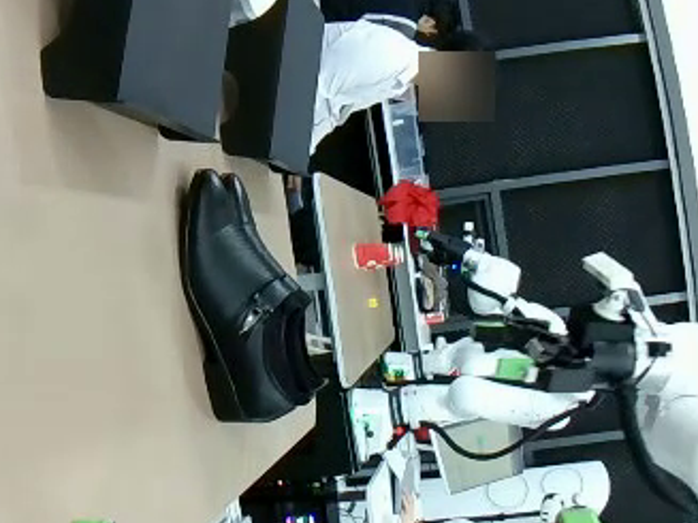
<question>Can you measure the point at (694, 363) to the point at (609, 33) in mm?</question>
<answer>~4594 millimeters</answer>
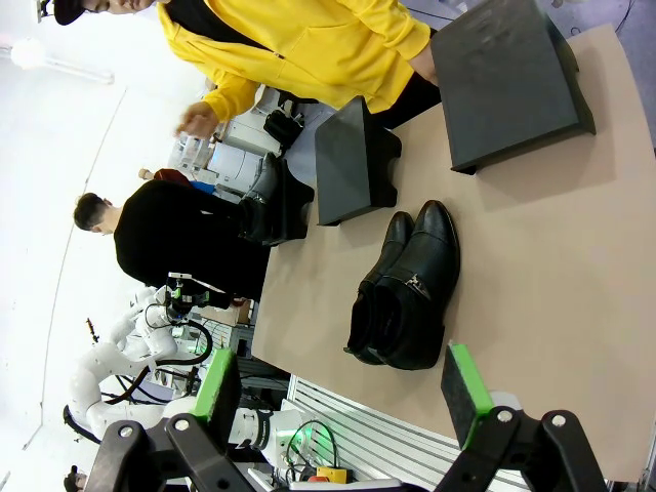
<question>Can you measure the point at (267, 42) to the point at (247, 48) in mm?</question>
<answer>~73 millimeters</answer>
